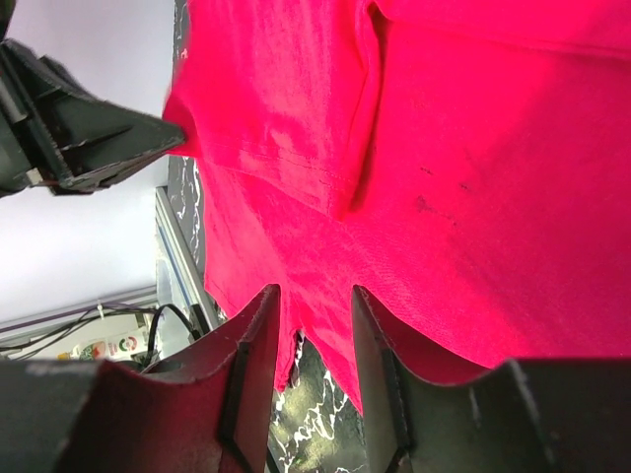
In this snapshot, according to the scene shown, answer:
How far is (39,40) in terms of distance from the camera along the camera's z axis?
38.1 centimetres

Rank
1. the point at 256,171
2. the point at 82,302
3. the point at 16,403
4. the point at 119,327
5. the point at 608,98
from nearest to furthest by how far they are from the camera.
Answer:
the point at 16,403 → the point at 608,98 → the point at 256,171 → the point at 82,302 → the point at 119,327

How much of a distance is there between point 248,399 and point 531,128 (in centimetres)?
11.2

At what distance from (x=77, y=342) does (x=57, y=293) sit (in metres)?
0.261

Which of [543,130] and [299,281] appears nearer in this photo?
[543,130]

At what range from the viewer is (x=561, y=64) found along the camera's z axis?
4.26 inches

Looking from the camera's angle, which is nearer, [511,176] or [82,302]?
[511,176]

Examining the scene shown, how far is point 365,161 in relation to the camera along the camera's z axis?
0.184 metres

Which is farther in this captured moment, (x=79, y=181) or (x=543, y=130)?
(x=79, y=181)

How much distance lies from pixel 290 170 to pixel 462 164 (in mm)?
115

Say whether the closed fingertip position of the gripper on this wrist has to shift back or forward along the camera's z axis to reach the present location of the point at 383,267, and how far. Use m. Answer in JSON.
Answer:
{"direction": "forward", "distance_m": 0.041}

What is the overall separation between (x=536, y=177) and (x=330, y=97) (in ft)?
0.325

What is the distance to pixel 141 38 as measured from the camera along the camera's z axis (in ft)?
1.380

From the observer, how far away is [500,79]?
4.85 inches

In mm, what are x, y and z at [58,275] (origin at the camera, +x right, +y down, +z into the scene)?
(-448, 60, 656)

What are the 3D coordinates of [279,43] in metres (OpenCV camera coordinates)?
(-0.023, -0.111, 0.217)

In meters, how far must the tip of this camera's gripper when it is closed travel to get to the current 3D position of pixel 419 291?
0.052

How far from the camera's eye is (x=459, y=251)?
0.150 m

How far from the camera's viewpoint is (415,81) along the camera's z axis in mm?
151

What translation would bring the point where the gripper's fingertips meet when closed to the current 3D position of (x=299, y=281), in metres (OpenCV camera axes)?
(-0.012, 0.008, 0.112)

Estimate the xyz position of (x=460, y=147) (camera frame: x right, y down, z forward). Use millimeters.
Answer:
(52, -34, 140)

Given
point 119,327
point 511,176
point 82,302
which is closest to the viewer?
point 511,176

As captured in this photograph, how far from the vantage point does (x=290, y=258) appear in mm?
265

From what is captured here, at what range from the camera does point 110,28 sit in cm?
39.9

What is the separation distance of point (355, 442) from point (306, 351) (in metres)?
0.069

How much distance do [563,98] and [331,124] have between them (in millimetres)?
100

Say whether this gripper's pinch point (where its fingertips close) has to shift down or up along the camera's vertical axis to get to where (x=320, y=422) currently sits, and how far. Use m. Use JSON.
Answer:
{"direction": "down", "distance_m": 0.115}
